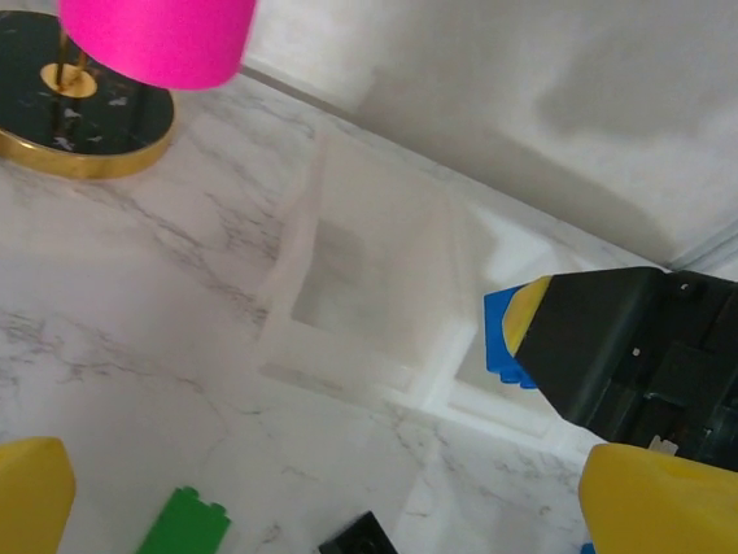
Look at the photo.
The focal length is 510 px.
Query: Would taping a card over the left half of the image leave the marble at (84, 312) mostly uncovered?
Result: no
Query: Suppose a hand presses on the camera-view left side of the marble and shoves it sideways; will the marble go away from the gripper or toward the gripper?
Result: toward the gripper
Query: If the photo were flipped upside down, which of the marble or the gold-rimmed black disc would end up nearer the top edge?
Result: the marble
